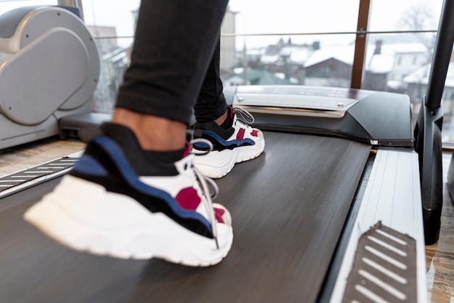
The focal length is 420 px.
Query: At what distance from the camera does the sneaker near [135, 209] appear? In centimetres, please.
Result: 54.8 cm
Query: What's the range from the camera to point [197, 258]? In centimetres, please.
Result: 63.4 cm
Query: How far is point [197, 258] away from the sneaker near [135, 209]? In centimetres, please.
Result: 14.2 cm
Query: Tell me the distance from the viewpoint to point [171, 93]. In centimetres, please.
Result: 54.5 cm
